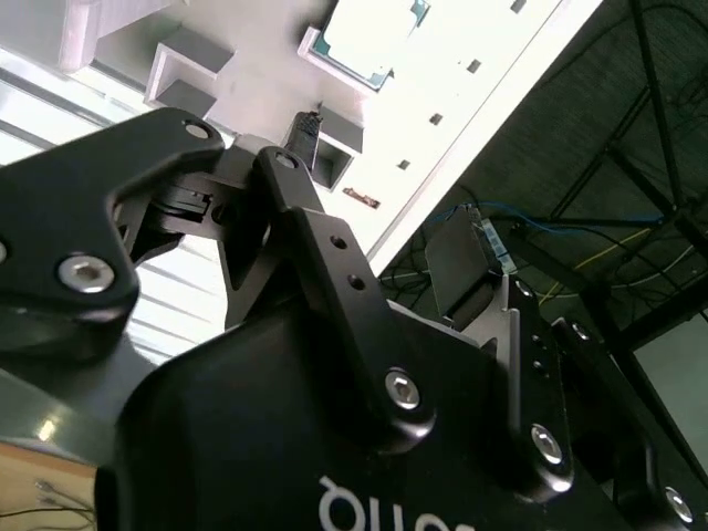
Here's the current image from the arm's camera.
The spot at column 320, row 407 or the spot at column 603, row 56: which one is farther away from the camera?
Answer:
the spot at column 603, row 56
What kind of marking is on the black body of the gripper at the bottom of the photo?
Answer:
White lettering, partly cut off.
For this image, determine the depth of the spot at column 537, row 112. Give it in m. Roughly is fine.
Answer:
roughly 1.10 meters
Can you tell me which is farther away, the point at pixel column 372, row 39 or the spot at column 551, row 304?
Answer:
the spot at column 551, row 304
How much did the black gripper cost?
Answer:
The photo can't tell me that.
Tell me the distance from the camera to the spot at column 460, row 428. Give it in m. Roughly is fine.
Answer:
roughly 0.08 meters
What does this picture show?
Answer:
A black robotic gripper with silver screws is seen up close over a brightly lit white work surface holding a few small items, with a dark floor, cables and a black frame to the side.
